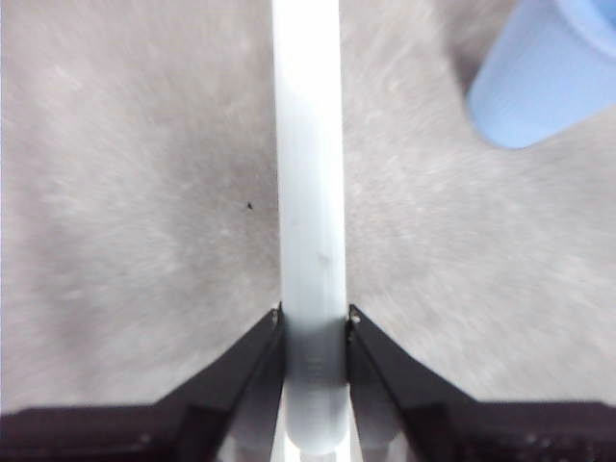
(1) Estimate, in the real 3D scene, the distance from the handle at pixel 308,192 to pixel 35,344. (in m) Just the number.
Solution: 0.192
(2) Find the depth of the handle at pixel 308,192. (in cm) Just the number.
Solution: 11.4
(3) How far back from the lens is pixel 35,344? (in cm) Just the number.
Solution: 22.4
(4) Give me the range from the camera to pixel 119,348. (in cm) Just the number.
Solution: 22.8
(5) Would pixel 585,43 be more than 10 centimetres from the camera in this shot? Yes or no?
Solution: yes
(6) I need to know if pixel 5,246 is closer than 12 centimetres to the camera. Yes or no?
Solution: no
